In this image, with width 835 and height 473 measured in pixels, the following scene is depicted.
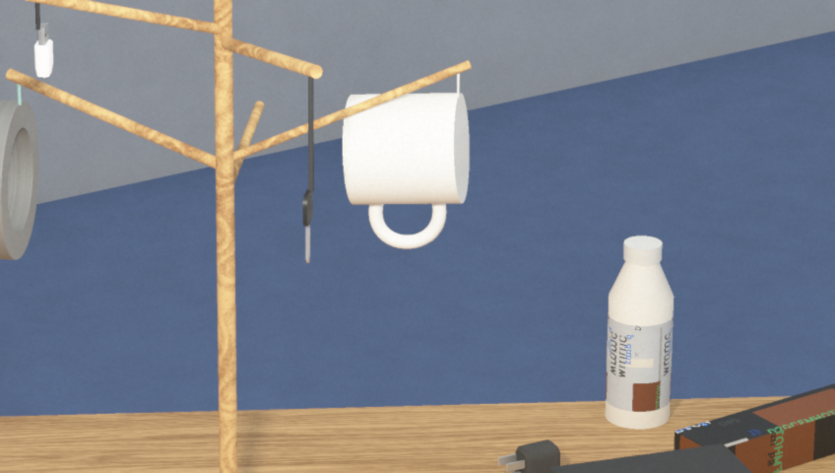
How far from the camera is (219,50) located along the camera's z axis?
2442 millimetres

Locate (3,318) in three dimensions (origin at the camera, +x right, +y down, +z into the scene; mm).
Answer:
(-543, 108, 4650)

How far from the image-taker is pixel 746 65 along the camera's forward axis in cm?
564.8

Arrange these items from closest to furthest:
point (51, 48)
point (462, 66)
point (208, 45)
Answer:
point (51, 48)
point (462, 66)
point (208, 45)

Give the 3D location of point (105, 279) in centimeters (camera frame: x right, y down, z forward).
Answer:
(-42.0, 5.8, 478.1)

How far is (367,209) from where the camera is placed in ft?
16.521

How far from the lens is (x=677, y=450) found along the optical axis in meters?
2.603

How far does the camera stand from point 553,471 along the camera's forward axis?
256.9cm

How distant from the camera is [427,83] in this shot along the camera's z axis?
2482 millimetres

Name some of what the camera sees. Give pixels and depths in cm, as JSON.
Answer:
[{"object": "bottle", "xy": [639, 339], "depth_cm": 279.7}, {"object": "key", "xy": [307, 219], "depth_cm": 235.6}]

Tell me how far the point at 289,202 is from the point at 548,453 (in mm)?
2369

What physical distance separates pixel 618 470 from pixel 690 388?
1897 millimetres

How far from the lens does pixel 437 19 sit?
5347 mm

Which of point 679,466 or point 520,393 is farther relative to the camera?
point 520,393

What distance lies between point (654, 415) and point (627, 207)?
2.238 metres

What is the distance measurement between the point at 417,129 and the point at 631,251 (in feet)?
1.193

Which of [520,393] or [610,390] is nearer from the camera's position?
[610,390]

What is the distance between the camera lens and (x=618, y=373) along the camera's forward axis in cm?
281.4
